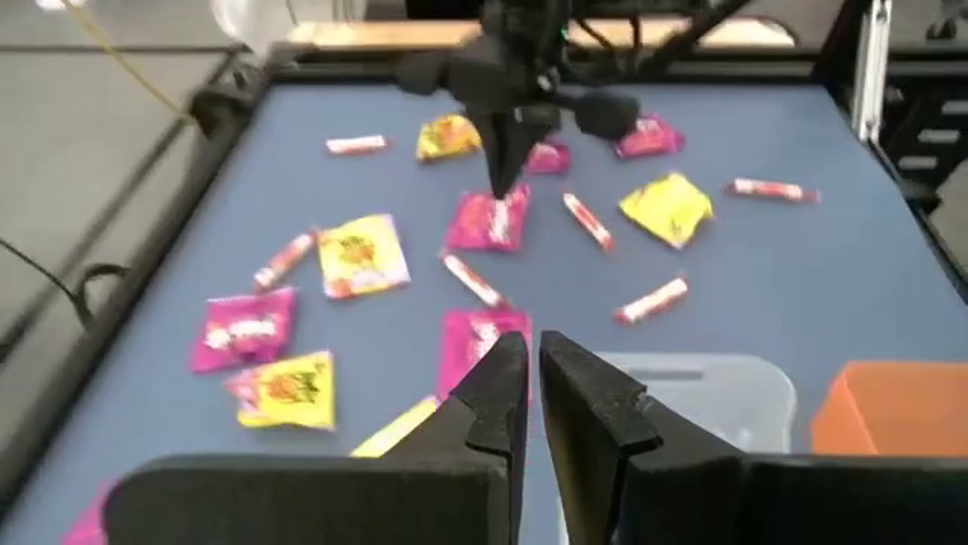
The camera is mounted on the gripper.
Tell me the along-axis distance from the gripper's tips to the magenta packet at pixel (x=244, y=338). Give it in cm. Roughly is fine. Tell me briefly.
About 27 cm.
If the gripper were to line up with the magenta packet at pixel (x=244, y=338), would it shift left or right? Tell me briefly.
Left, no doubt.
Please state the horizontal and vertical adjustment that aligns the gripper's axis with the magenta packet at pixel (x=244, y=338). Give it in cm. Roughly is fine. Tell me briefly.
It's 21 cm to the left and 13 cm down.
